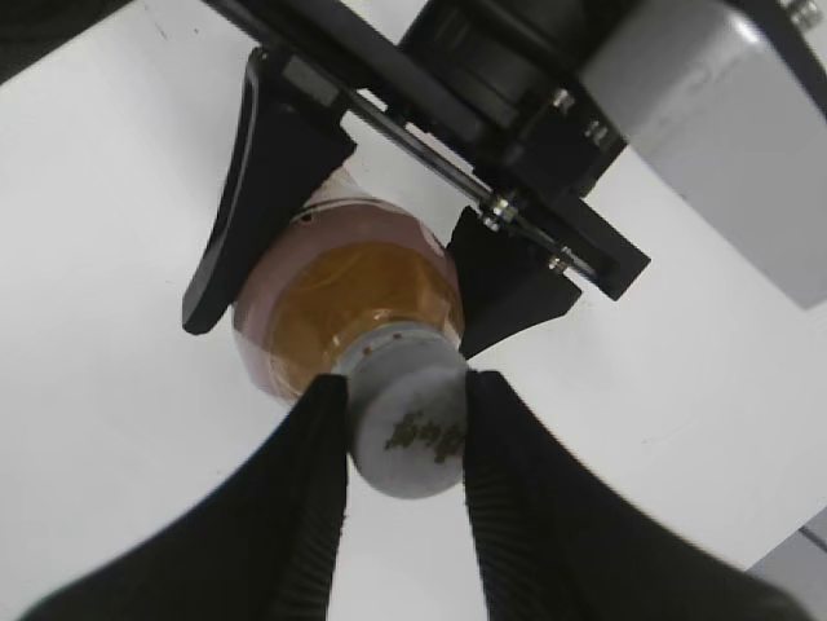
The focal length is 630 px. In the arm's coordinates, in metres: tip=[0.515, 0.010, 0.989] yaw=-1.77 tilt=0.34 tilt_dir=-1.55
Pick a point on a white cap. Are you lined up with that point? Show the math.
White cap: at (411, 431)
Spot straight below the gripper: (410, 419)
Gap right in the picture ≈ -0.001 m
Gap up in the picture ≈ -0.001 m
Picture right, in the arm's axes = (cos(yaw), sin(yaw)) = (cos(-1.77), sin(-1.77)) = (-0.198, -0.980)
Picture up, in the arm's axes = (-sin(yaw), cos(yaw)) = (0.980, -0.198)
Move = gap right × picture right + gap up × picture up = -0.001 × (-0.198, -0.980) + (-0.001) × (0.980, -0.198) = (-0.001, 0.001) m
Target = tip + move = (0.515, 0.010) + (-0.001, 0.001) = (0.514, 0.011) m
Distance to move = √((-0.001)² + 0.001²) = 0.001 m
Lined up (within 0.02 m)? 0.001 < 0.02, so yes
